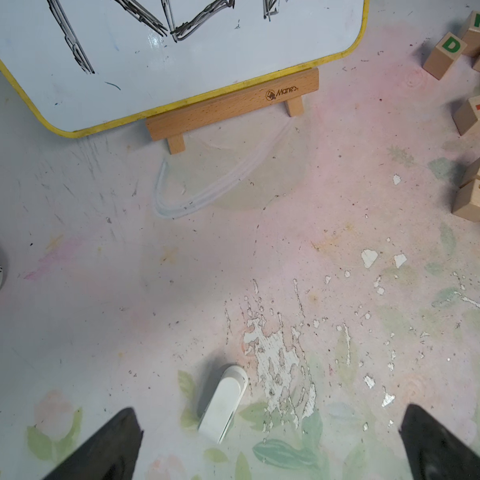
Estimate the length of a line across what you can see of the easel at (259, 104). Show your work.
Physical span ≈ 18.7 cm
Edge pixels: (152, 138), (318, 86)
Span in the image = sqrt((318 - 152)^2 + (138 - 86)^2) = 174 px
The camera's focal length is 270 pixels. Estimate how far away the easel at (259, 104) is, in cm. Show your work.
Depth = focal length * physical span / span in the image = 270 * 18.7 / 174 = 29.0 cm
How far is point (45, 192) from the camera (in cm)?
32.3
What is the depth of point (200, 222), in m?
0.315
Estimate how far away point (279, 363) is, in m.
0.285
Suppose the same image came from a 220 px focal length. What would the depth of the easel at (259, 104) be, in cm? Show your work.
Depth = focal length * physical span / span in the image = 220 * 18.7 / 174 = 23.6 cm
